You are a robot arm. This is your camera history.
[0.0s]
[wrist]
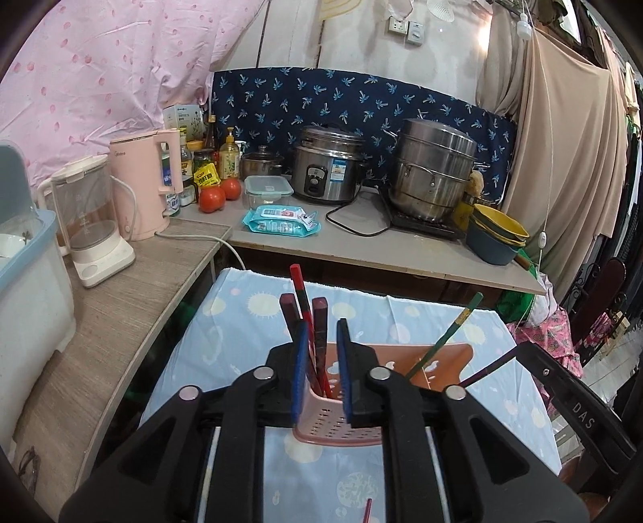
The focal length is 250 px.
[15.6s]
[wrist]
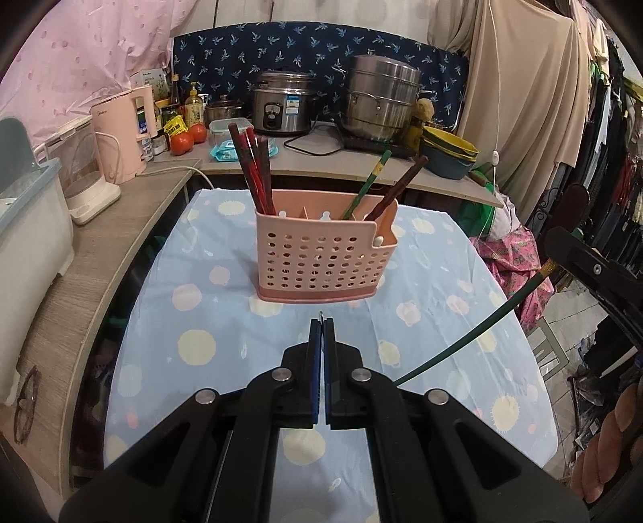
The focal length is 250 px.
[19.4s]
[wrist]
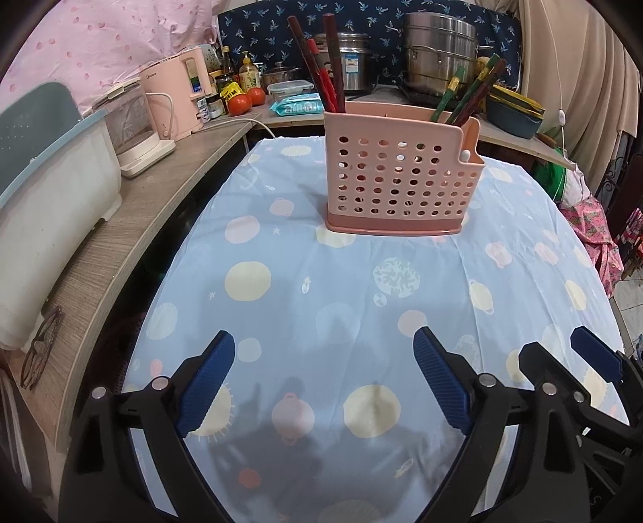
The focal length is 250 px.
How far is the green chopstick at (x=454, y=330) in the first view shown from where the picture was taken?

21.9 cm.

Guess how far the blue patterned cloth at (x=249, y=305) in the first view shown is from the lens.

42.1 cm.

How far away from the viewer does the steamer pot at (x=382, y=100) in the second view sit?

68.5 cm.

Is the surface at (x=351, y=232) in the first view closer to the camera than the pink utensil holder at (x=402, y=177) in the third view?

No.

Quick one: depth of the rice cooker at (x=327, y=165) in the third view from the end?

75.7 cm.

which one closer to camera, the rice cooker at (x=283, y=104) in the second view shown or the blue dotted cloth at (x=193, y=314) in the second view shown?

The blue dotted cloth.

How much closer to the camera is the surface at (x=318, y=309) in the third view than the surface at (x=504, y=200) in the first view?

66.5 cm.

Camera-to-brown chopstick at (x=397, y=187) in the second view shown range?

25.3 cm.

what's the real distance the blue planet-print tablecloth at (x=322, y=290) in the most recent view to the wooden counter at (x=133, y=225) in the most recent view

28.4 cm.

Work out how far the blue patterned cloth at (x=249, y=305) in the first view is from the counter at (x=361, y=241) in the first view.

36.5 cm.

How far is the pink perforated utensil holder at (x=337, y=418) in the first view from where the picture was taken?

19.4 cm.

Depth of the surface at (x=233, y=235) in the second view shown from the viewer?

43.0 cm.

